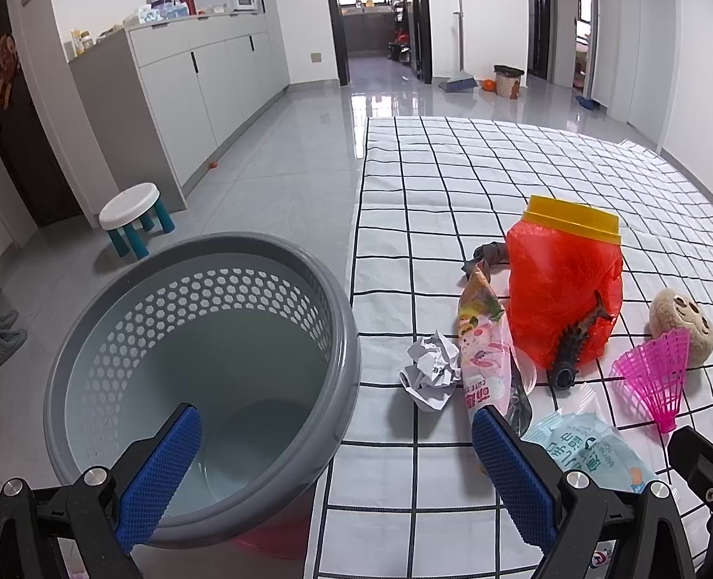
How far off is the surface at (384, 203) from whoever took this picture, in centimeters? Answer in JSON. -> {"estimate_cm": 34.7}
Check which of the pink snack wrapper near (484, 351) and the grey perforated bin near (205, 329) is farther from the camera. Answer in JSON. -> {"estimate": "grey perforated bin"}
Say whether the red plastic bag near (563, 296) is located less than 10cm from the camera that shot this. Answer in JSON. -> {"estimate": false}
